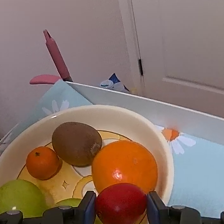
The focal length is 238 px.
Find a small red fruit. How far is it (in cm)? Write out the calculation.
Pixel: (121, 206)
Endpoints: (101, 221), (140, 187)
Apparent size = sqrt((140 - 101)**2 + (221 - 187)**2) = 52 px
Actual size ~ 3.0 cm
Distance from the camera = focal length * actual size / apparent size = 238 * 3.0 / 52 = 13.7 cm
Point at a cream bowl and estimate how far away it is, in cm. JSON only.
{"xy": [164, 148], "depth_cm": 23.1}
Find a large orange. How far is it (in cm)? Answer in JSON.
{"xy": [124, 167], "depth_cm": 20.2}
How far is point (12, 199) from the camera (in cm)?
19.3
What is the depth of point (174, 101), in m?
1.415
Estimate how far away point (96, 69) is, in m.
1.129
